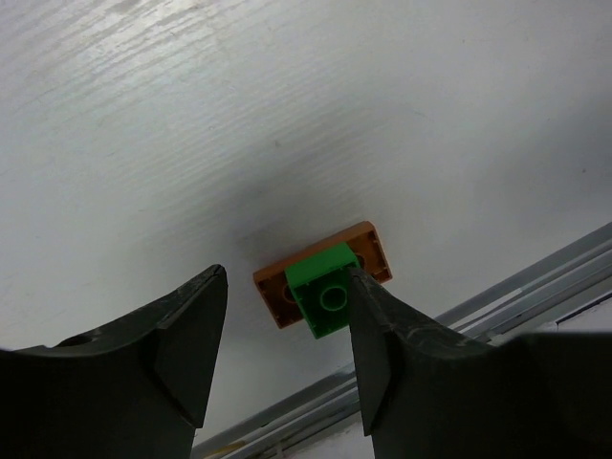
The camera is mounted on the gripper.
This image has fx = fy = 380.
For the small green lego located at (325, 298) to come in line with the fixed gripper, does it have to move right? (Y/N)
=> N
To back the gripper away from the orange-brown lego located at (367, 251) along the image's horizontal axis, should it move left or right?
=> left
